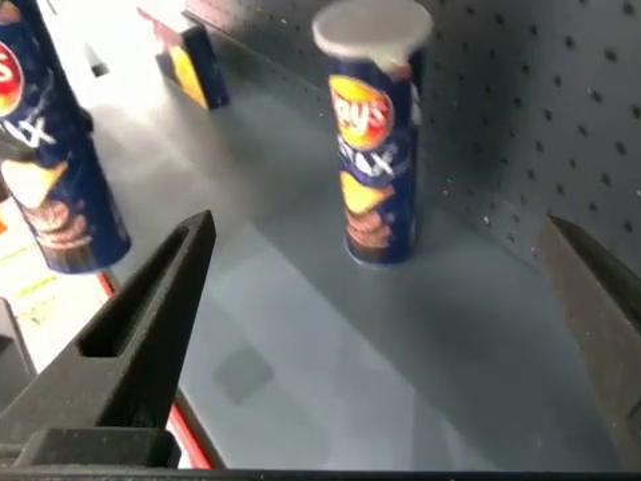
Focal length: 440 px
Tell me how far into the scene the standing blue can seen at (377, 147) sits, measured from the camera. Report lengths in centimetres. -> 28.0
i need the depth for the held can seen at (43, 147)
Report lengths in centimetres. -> 26.8
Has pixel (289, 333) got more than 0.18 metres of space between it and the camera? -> Yes
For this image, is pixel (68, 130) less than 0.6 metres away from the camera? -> Yes
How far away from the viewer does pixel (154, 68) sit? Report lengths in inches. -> 27.1
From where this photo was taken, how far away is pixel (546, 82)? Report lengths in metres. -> 0.266
